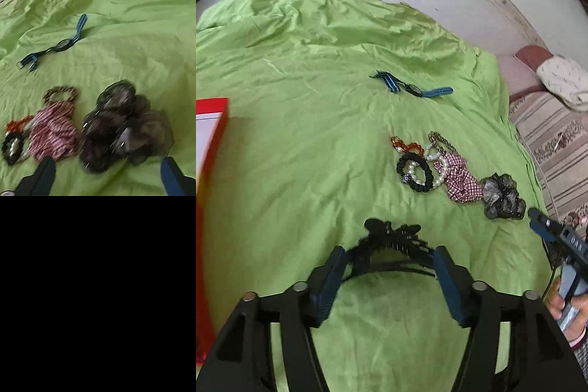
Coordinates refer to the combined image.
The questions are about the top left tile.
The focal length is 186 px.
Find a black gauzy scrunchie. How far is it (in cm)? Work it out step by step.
Location: (126, 125)
Edge pixels: (81, 138), (162, 111)
Span in the image = sqrt((162 - 81)^2 + (138 - 111)^2) = 85 px
Real span ≈ 7.6 cm
Depth = focal length * real span / span in the image = 186 * 7.6 / 85 = 16.6 cm
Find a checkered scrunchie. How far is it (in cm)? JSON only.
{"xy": [54, 131], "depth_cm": 22.3}
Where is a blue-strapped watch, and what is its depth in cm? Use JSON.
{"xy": [62, 45], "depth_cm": 41.9}
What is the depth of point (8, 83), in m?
0.405
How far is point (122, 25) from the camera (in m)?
0.356
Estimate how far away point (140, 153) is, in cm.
14.4
